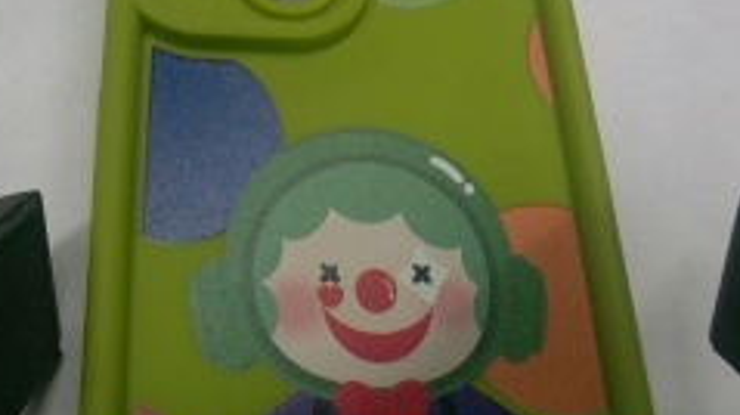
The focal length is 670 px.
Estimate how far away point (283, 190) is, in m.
0.10
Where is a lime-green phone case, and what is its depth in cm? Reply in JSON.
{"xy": [363, 397], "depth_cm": 8.7}
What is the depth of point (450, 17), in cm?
11.0
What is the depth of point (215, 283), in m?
0.09
